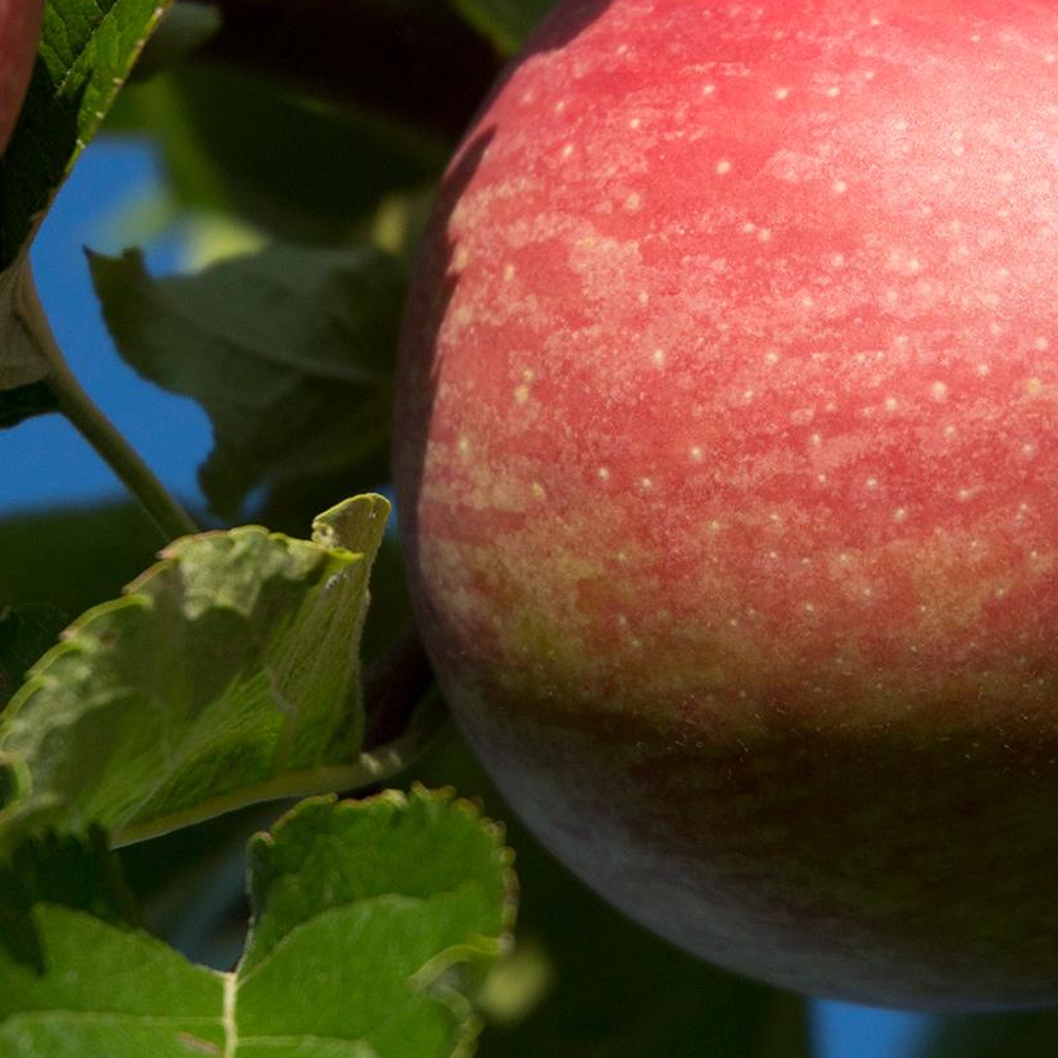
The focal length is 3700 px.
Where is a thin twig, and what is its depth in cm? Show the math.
Position in the image: (99, 422)
Edges: (14, 293), (181, 537)
Span in pixels = √((181 - 14)² + (537 - 293)²) = 296 px
Actual span ≈ 2.0 cm
Depth = focal length · actual span / span in pixels = 3700 · 2.0 / 296 = 25.0 cm
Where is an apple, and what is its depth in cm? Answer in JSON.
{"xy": [988, 425], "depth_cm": 22.4}
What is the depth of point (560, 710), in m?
0.237
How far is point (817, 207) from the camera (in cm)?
22.9
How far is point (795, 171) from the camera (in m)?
0.231
